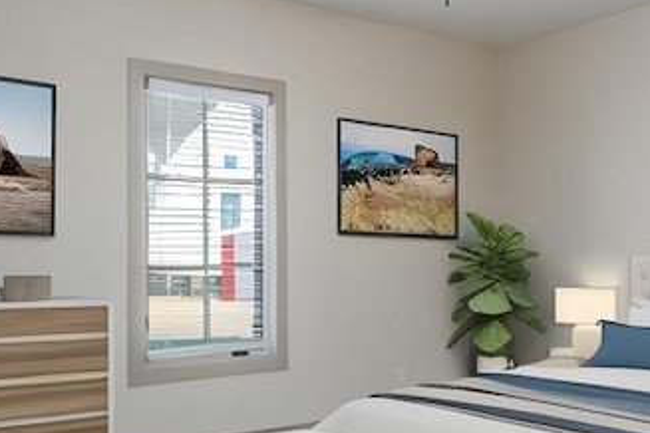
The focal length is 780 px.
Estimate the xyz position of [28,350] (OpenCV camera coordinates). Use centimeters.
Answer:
(-139, 65, 390)

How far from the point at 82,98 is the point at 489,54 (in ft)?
10.5

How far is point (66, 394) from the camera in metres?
3.98

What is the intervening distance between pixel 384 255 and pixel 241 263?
1.05 m

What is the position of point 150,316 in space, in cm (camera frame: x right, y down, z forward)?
(-102, 60, 478)

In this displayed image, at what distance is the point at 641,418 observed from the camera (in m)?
2.80

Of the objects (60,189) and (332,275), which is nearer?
(60,189)

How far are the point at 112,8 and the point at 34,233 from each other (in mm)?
1334

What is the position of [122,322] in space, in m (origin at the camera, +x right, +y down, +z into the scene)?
(-1.13, 0.61, 4.59)

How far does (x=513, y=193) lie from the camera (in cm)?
604

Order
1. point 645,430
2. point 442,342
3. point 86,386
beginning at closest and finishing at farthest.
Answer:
point 645,430 < point 86,386 < point 442,342

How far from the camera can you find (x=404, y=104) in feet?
18.8

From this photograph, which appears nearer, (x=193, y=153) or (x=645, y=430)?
(x=645, y=430)

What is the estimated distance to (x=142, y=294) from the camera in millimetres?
4669

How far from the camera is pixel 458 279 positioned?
18.9 ft

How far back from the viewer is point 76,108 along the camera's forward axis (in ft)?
14.8

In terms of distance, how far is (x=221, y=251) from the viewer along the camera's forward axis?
16.6 feet

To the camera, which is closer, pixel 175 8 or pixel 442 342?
pixel 175 8

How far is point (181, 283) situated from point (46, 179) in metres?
0.98

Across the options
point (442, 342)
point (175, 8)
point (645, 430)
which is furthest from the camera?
point (442, 342)

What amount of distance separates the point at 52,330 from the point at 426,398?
1.85 metres

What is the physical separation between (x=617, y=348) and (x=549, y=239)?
5.56 feet

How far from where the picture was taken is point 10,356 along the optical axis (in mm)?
3858
